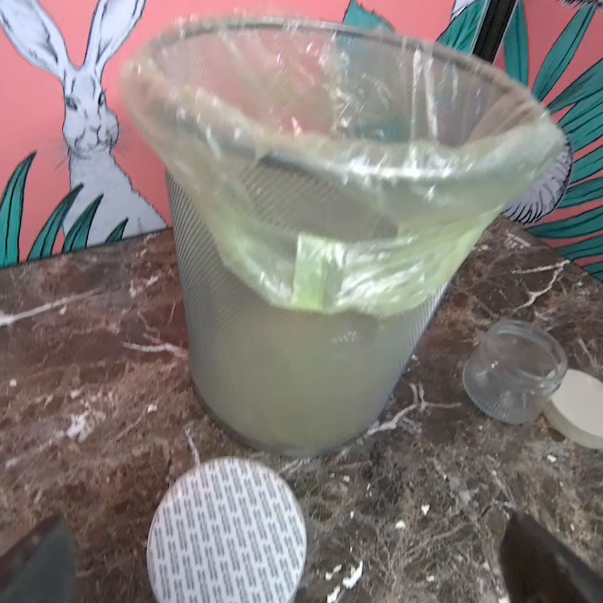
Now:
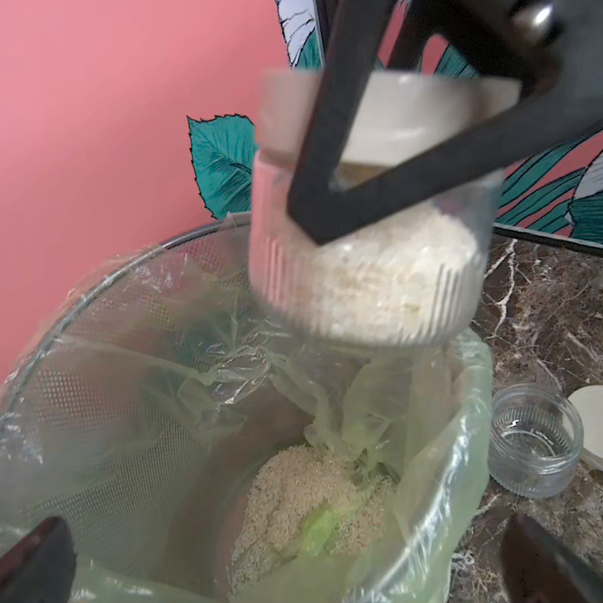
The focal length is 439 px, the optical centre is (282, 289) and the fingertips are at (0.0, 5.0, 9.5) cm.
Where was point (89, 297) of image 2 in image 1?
[247, 22]
